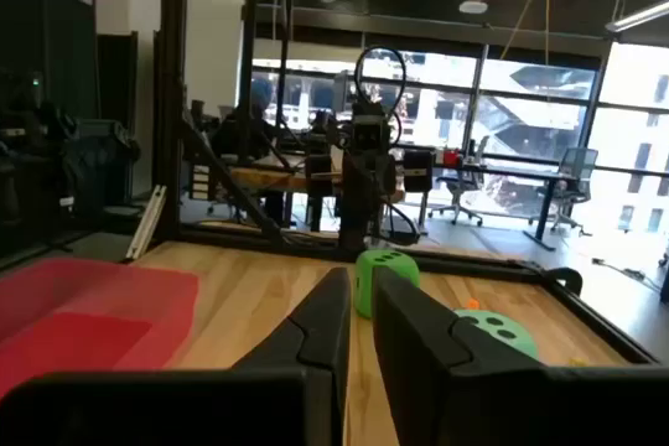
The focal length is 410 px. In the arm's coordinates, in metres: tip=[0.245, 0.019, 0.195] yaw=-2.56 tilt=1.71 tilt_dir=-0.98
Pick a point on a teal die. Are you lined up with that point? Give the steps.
Teal die: pixel (517, 335)
Where the gripper would land if lowered vertically: below the picture
Gap right in the picture ~ 0.178 m
Gap up in the picture ~ 0.245 m
Picture right, in the arm's axes = (cos(yaw), sin(yaw)) = (cos(-2.56), sin(-2.56)) = (-0.836, -0.549)
Picture up, in the arm's axes = (-sin(yaw), cos(yaw)) = (0.549, -0.836)
Move = gap right * picture right + gap up * picture up = 0.178 * (-0.836, -0.549) + 0.245 * (0.549, -0.836) = (-0.014, -0.303) m
Target = tip + move = (0.245, 0.019) + (-0.014, -0.303) = (0.231, -0.284) m
Distance to move = sqrt((-0.014)**2 + (-0.303)**2) = 0.303 m
Lined up (within 0.02 m)? 0.303 >= 0.02, so no
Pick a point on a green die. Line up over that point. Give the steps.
Green die: pixel (406, 265)
Where the gripper would land if lowered vertically: below the picture
Gap right in the picture ~ 0.105 m
Gap up in the picture ~ 0.419 m
Picture right, in the arm's axes = (cos(yaw), sin(yaw)) = (cos(-2.56), sin(-2.56)) = (-0.836, -0.549)
Picture up, in the arm's axes = (-sin(yaw), cos(yaw)) = (0.549, -0.836)
Move = gap right * picture right + gap up * picture up = 0.105 * (-0.836, -0.549) + 0.419 * (0.549, -0.836) = (0.142, -0.408) m
Target = tip + move = (0.245, 0.019) + (0.142, -0.408) = (0.387, -0.389) m
Distance to move = sqrt(0.142**2 + (-0.408)**2) = 0.432 m
Lined up before moving (within 0.02 m)? 0.432 >= 0.02, so no
